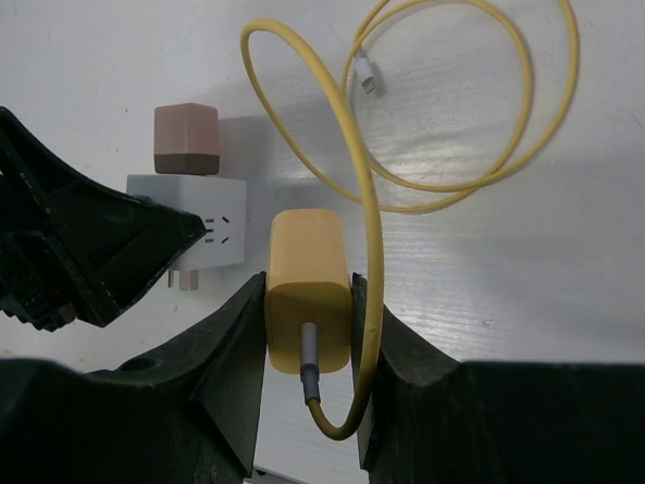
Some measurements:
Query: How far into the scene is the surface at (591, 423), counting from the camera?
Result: Approx. 0.031 m.
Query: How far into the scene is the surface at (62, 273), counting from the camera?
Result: Approx. 0.190 m.
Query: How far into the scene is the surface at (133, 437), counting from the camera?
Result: Approx. 0.038 m.
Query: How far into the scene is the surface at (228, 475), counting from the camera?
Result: Approx. 0.067 m.
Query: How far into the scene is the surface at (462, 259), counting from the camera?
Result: Approx. 0.227 m.
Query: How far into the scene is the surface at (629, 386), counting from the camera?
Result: Approx. 0.033 m.
